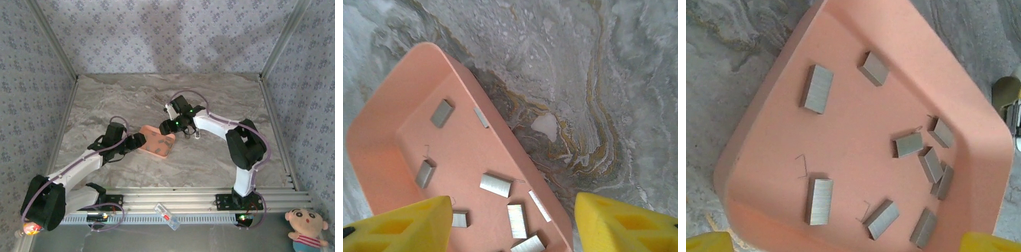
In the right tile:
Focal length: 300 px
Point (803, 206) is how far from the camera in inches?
Roughly 6.4 inches.
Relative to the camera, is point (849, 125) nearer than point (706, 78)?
no
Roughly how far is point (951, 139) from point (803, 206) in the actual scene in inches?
About 5.3 inches, straight-line.
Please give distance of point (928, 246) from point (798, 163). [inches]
About 5.0 inches, straight-line.
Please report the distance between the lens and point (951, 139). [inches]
Point (951, 139) sits about 9.4 inches away.
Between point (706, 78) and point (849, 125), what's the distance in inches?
I'd say 3.2 inches.
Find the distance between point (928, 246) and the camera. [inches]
Approximately 8.9 inches.
